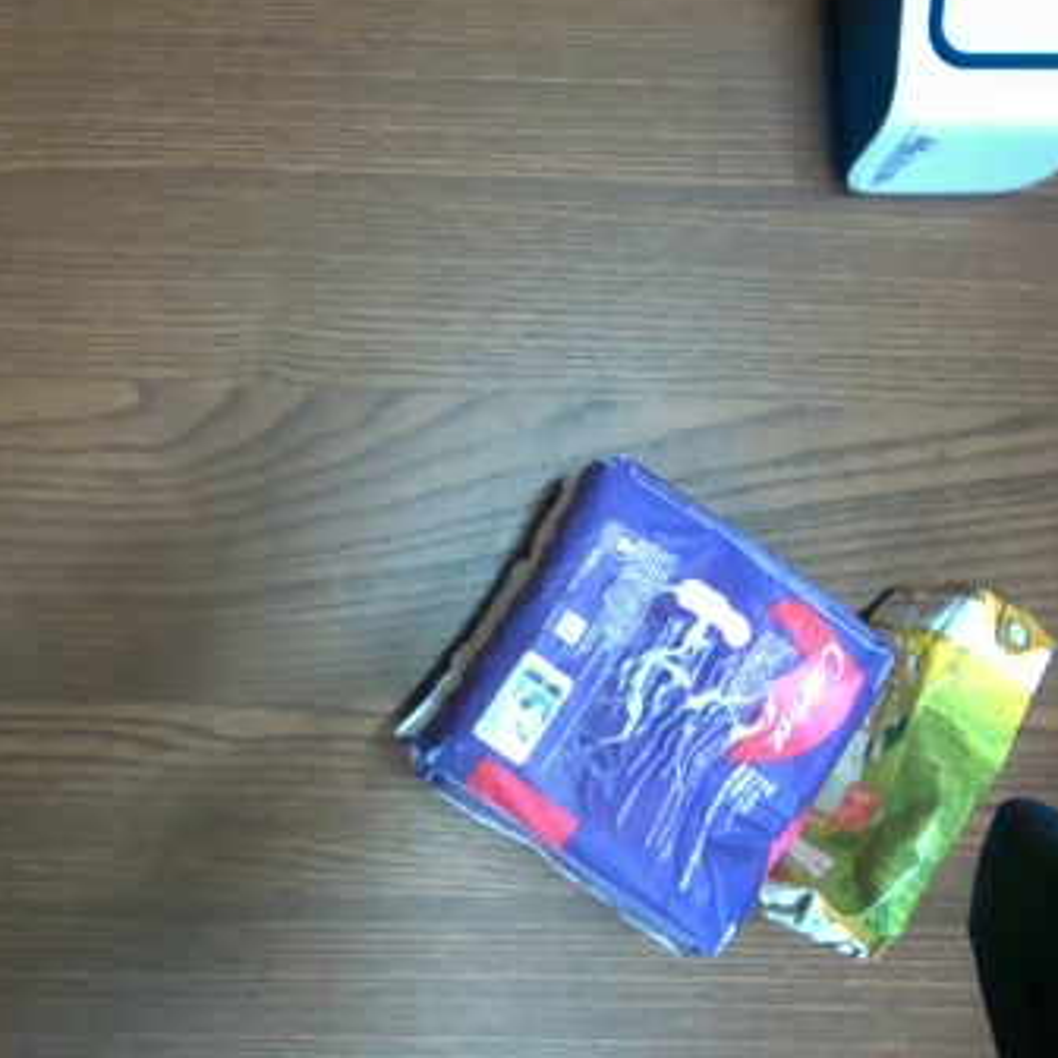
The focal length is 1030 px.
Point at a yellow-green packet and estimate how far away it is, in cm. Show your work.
Location: (930, 744)
Opposite edges: (824, 939), (982, 589)
Apparent span = √((982 − 824)² + (939 − 589)²) = 384 px
Actual span ≈ 13.5 cm
Distance from the camera = focal length × actual span / apparent span = 1030 × 13.5 / 384 = 36.2 cm
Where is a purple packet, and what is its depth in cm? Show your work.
Location: (643, 710)
Opposite edges: (550, 859), (758, 547)
Apparent span = √((758 − 550)² + (859 − 547)²) = 375 px
Actual span ≈ 12.7 cm
Distance from the camera = focal length × actual span / apparent span = 1030 × 12.7 / 375 = 34.9 cm
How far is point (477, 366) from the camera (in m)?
0.412
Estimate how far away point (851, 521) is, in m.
0.414
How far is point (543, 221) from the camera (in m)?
0.420
